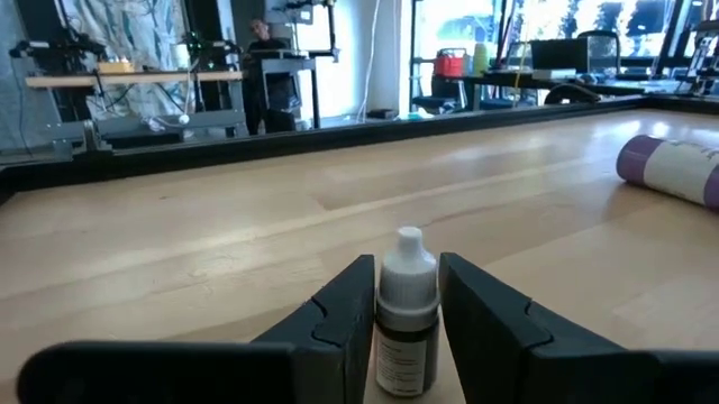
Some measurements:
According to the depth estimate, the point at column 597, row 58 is 213 cm from the camera.
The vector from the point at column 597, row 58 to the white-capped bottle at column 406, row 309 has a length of 262 cm.
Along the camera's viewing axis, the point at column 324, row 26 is 359 cm out.
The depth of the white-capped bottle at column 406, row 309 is 9 cm.
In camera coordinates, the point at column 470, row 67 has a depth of 255 cm.
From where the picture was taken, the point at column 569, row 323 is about 6 cm away.
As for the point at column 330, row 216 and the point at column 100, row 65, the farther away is the point at column 100, row 65.
